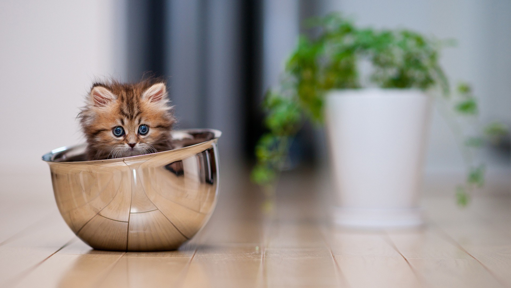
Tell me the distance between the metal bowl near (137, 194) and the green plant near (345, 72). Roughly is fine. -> 44cm.
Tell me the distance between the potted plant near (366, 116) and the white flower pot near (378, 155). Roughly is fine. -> 6cm.
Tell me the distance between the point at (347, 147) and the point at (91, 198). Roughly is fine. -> 42cm.
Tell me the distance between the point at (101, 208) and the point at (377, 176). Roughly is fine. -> 43cm.
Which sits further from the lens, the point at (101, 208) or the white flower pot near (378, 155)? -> The white flower pot near (378, 155).
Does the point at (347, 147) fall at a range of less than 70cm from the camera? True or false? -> False.
